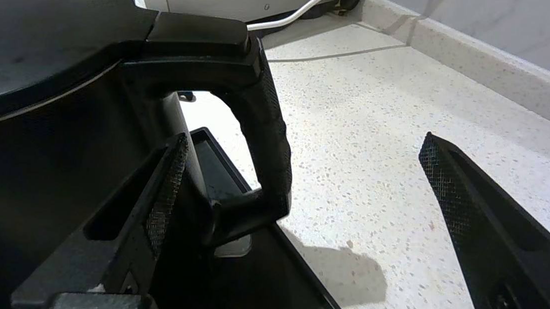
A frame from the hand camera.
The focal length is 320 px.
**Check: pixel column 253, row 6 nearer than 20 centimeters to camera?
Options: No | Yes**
No

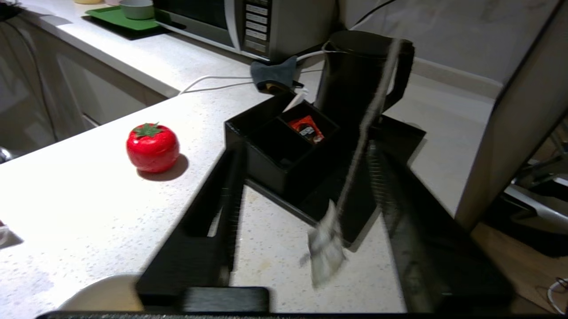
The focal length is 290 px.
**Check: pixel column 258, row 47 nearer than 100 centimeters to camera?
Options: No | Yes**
Yes

